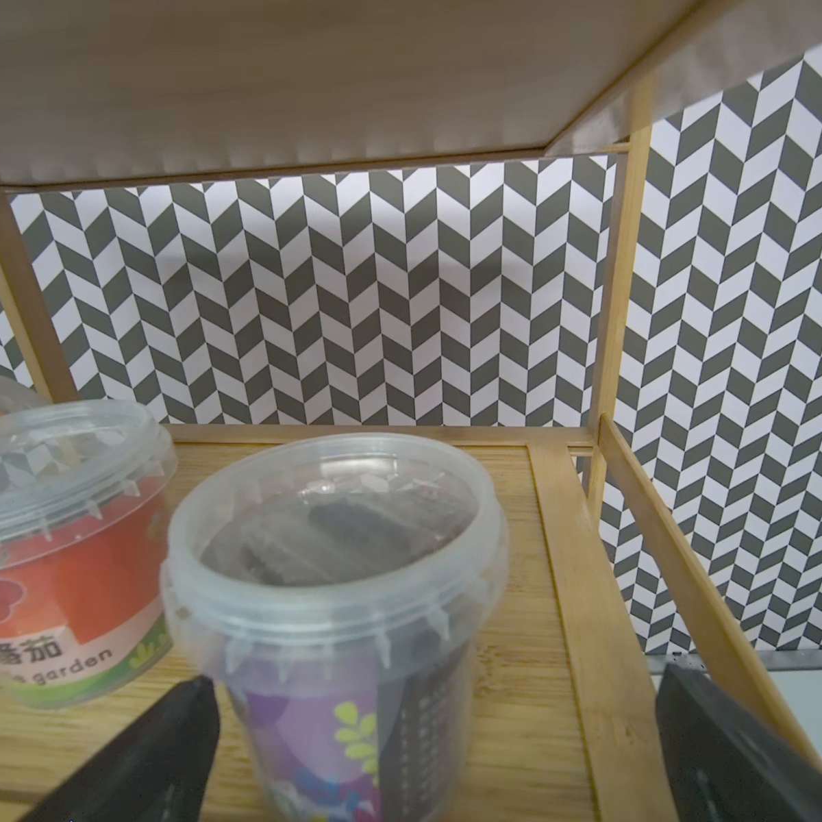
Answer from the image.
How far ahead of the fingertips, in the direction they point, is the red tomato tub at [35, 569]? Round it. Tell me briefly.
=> 1 inch in the pointing direction.
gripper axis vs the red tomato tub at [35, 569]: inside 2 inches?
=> no
